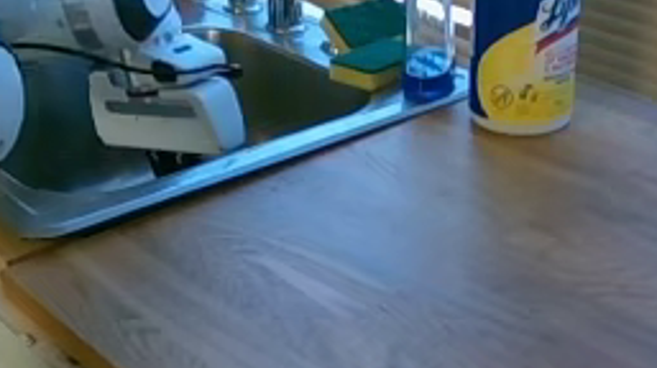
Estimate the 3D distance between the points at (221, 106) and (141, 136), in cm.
12.9
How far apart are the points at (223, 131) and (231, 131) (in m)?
0.010
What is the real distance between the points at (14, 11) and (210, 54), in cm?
34.0
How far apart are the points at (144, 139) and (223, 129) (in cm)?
12.4
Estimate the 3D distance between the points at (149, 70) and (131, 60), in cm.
2.1
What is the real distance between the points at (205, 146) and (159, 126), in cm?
6.6
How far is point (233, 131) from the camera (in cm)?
103.4
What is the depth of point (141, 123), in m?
1.084
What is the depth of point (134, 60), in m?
1.011
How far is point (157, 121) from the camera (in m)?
1.068
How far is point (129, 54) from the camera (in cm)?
101.0
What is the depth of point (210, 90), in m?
1.015
